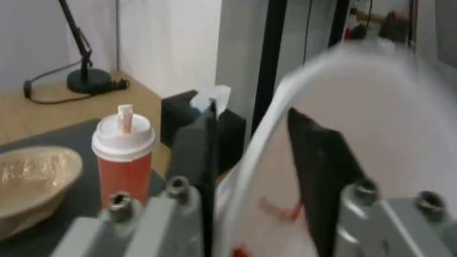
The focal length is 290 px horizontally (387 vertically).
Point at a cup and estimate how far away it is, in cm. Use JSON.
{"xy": [124, 136], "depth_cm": 39.7}
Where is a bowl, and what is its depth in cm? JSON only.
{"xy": [10, 191], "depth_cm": 53.6}
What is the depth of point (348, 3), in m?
1.23
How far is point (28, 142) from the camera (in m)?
0.72
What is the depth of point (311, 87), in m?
0.18
